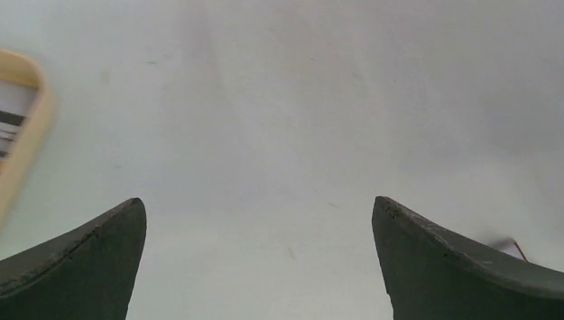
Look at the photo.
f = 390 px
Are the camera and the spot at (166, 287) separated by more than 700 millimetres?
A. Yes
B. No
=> B. No
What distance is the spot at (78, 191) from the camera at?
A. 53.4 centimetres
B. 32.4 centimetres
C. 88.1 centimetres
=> B. 32.4 centimetres
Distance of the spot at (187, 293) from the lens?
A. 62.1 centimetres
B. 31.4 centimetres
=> B. 31.4 centimetres
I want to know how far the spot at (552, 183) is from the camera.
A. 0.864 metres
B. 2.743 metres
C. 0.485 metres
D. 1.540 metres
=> C. 0.485 metres
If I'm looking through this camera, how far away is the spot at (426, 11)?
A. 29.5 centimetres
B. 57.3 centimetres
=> B. 57.3 centimetres
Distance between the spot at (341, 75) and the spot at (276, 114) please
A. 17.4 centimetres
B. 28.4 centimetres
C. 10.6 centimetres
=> C. 10.6 centimetres
